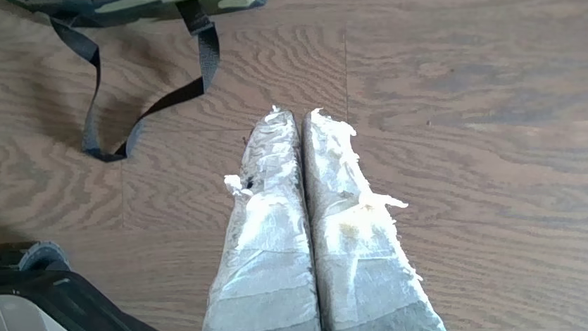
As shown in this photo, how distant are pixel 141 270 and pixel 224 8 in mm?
358

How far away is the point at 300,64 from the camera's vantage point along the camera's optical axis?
594mm

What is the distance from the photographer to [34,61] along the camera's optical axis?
597 millimetres

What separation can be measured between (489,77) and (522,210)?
173 millimetres

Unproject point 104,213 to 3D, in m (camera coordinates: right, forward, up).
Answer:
(-0.256, 0.598, -0.064)

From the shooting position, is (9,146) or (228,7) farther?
(9,146)

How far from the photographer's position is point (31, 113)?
0.597 meters

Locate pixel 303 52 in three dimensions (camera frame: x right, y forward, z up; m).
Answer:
(0.011, 0.594, 0.147)

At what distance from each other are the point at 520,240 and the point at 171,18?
1.684ft

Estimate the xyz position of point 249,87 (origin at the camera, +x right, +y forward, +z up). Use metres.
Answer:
(-0.060, 0.595, 0.102)

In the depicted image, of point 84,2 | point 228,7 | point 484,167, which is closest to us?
point 84,2

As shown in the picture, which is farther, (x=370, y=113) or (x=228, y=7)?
(x=370, y=113)

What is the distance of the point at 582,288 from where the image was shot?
23.51 inches

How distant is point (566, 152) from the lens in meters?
0.594

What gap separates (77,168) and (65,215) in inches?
2.63

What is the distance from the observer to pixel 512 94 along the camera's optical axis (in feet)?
1.947

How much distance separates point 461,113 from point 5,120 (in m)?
0.610

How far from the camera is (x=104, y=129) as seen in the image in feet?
1.958

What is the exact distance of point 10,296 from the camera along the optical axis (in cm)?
34.2

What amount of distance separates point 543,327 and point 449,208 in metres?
0.188

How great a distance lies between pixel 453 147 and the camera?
594 mm

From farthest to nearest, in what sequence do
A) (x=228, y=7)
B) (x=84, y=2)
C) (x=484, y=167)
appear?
1. (x=484, y=167)
2. (x=228, y=7)
3. (x=84, y=2)
